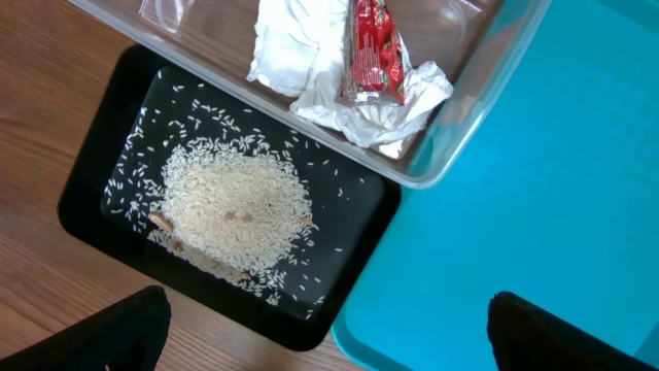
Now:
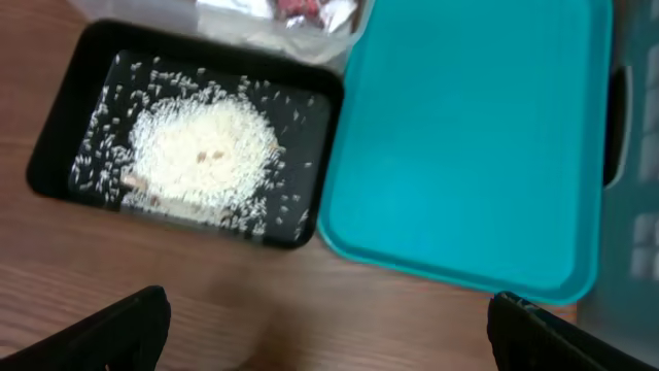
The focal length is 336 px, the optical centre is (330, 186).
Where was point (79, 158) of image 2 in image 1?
[112, 181]
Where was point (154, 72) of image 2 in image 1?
[196, 102]
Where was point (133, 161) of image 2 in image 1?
[162, 199]
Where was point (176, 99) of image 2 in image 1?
[214, 141]
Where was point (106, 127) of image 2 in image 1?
[140, 155]
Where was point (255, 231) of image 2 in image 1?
[268, 301]
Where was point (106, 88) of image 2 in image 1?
[144, 109]
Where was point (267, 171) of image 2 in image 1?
[293, 246]
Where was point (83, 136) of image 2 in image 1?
[118, 159]
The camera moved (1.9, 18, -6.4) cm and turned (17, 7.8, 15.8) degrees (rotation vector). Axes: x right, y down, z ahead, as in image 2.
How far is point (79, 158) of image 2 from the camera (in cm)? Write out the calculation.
Match in image 1: (112, 181)
Lens distortion: small
Without the rotation = (112, 181) rotated by (-17, -7.8, -15.8) degrees = (44, 367)
Shift in y = 367 - 158 = 209 px
Pixels from centre = 367 - 186 = 181 px
Depth = (focal length * move down - pixels from centre * move ahead) / shift = (336 * 18 - 181 * (-6.4)) / 209 = (6048 - (-1158.4)) / 209 = 7206.4 / 209 = 34.5 cm
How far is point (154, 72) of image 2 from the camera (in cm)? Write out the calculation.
Match in image 1: (196, 102)
Lens distortion: small
Without the rotation = (196, 102) rotated by (-17, -7.8, -15.8) degrees = (137, 248)
Shift in y = 248 - 72 = 176 px
Pixels from centre = 248 - 186 = 62 px
Depth = (focal length * move down - pixels from centre * move ahead) / shift = (336 * 18 - 62 * (-6.4)) / 176 = (6048 - (-396.8)) / 176 = 6444.8 / 176 = 36.6 cm
